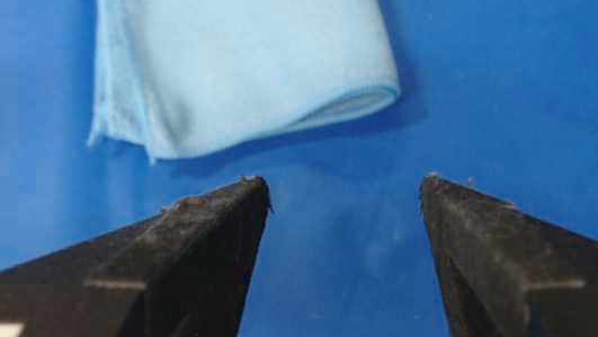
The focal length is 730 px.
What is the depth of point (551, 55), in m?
0.370
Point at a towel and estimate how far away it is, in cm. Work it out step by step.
Position in the image: (241, 28)
Endpoints: (96, 47), (379, 8)
Apparent span = √((379 − 96)² + (47 − 8)²) = 286 px
Physical span ≈ 14.8 cm
Depth = focal length × physical span / apparent span = 730 × 14.8 / 286 = 37.8 cm
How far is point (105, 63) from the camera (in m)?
0.369
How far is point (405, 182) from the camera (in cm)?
34.0
